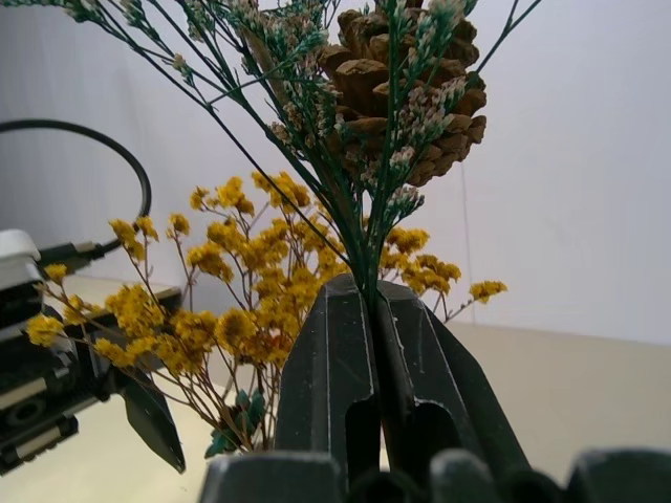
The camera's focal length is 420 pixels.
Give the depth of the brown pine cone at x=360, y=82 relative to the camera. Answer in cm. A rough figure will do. Approximately 9 centimeters.
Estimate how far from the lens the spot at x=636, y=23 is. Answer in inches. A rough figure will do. Approximately 20 inches.
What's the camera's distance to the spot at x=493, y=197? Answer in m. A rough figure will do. Approximately 0.66 meters.
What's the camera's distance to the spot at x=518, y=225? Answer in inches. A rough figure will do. Approximately 25 inches.
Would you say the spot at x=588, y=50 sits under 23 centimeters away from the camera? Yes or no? No.
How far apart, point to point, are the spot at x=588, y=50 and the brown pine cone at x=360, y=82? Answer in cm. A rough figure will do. Approximately 61 centimeters.
